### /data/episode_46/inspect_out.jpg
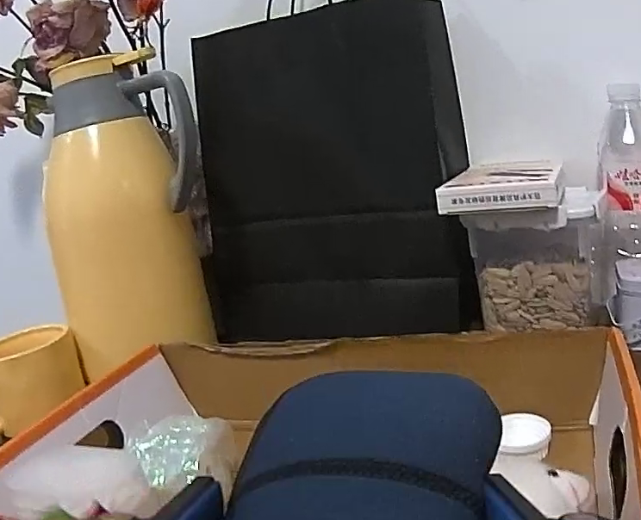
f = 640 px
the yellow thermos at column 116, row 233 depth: 53 cm
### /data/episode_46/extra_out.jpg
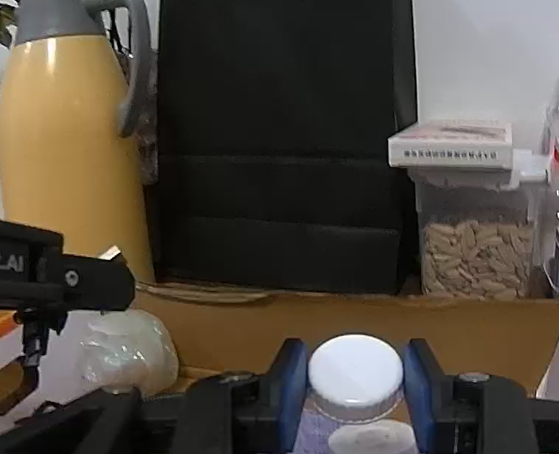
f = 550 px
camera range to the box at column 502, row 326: 29 cm
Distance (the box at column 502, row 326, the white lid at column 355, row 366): 19 cm
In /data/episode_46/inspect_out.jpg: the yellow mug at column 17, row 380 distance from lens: 50 cm
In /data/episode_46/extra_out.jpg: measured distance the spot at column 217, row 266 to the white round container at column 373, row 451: 36 cm
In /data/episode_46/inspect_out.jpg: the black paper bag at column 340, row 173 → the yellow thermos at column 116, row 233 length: 21 cm
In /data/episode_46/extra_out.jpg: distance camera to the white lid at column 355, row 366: 13 cm
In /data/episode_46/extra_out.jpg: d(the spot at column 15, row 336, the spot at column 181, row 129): 30 cm
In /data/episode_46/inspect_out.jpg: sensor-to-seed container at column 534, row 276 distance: 52 cm
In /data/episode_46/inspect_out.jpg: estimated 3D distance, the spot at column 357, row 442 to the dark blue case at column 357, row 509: 2 cm
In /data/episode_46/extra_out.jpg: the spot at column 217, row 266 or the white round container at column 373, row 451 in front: the white round container at column 373, row 451
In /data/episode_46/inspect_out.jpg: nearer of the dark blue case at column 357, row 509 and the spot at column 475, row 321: the dark blue case at column 357, row 509
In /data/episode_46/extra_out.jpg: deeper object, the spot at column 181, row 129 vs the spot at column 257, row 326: the spot at column 181, row 129
